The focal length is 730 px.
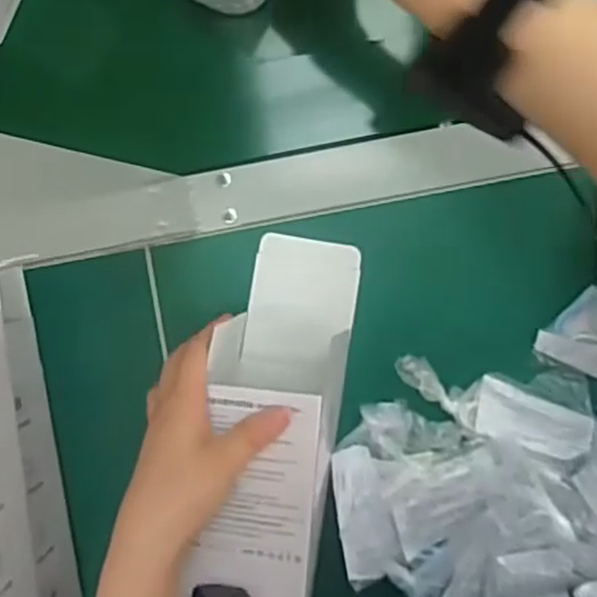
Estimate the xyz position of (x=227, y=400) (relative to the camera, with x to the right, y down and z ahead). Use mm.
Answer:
(-42, 55, 436)

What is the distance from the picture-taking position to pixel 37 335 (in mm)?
508

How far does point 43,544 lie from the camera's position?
485 mm

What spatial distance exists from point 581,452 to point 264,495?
8.01 inches

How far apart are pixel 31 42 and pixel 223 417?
29.6 cm

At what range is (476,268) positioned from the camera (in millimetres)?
505

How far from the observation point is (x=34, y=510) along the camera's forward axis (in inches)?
18.97

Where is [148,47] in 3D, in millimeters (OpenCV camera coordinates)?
(-109, -181, 495)

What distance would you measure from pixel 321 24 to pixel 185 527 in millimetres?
345

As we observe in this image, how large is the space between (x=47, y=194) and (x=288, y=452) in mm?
210

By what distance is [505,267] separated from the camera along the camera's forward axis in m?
0.499

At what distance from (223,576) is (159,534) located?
0.067m

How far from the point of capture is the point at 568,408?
0.498 m

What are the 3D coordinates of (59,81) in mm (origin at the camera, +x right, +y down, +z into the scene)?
(-176, -158, 502)

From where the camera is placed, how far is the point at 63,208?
1.449 ft

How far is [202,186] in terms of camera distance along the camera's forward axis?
19.13 inches

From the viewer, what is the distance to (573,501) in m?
0.485

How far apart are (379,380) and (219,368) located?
108 mm
